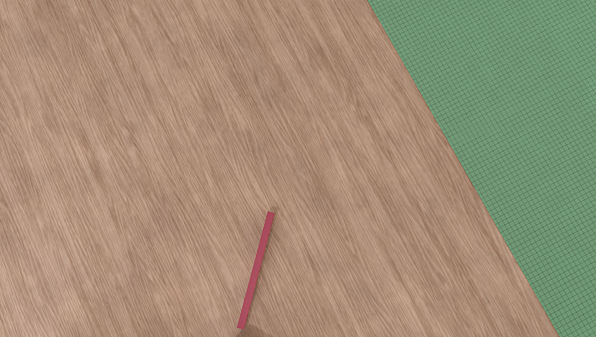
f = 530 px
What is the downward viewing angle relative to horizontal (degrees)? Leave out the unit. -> 79
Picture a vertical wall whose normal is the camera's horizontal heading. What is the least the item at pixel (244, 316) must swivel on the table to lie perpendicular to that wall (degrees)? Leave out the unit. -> 14
